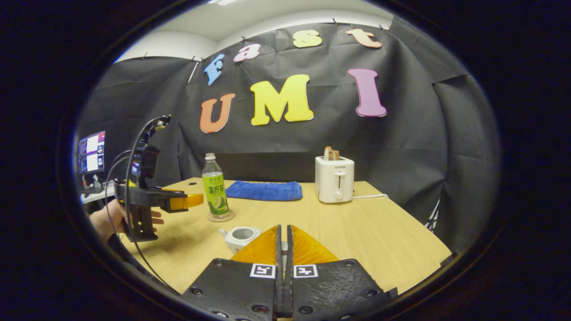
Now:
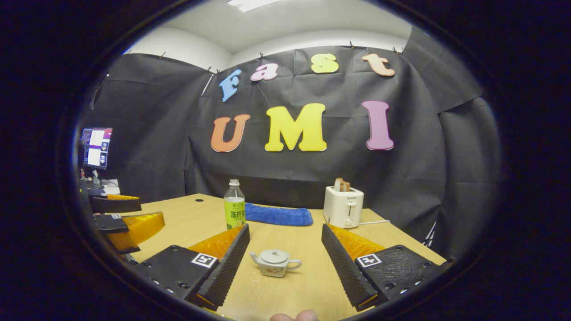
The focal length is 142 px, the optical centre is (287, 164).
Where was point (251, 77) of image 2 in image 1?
[234, 59]
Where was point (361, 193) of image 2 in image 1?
[351, 162]
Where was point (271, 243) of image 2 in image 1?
[253, 220]
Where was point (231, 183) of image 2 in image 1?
[207, 157]
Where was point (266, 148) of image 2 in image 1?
[253, 122]
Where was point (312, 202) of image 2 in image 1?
[304, 175]
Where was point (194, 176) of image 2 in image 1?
[188, 161]
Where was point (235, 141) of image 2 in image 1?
[222, 120]
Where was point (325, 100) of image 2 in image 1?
[309, 70]
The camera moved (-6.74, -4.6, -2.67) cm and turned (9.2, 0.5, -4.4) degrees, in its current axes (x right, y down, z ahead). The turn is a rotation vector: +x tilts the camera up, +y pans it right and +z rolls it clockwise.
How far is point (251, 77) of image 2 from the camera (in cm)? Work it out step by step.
Same point in image 1: (234, 59)
Lens distortion: too large to triangulate
Depth by eye ~ 98.5 cm
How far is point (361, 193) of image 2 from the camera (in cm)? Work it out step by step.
Same point in image 1: (351, 162)
Lens distortion: too large to triangulate
Depth by eye ~ 46.7 cm
